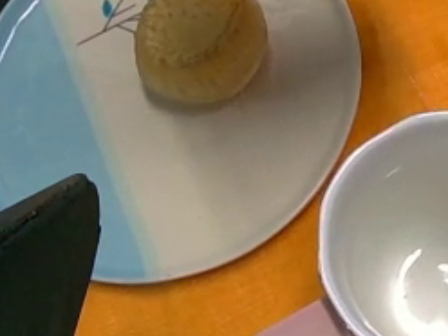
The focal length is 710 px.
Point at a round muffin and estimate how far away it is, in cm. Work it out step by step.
Location: (201, 33)
Endpoints: (134, 40), (268, 40)
Apparent size = 268 − 134 = 134 px
True size ≈ 6.4 cm
Distance = focal length × true size / apparent size = 710 × 6.4 / 134 = 33.9 cm
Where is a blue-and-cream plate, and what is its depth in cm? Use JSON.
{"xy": [49, 123], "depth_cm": 36.8}
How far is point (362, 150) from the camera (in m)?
0.229
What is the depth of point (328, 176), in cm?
33.2
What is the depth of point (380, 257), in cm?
28.9
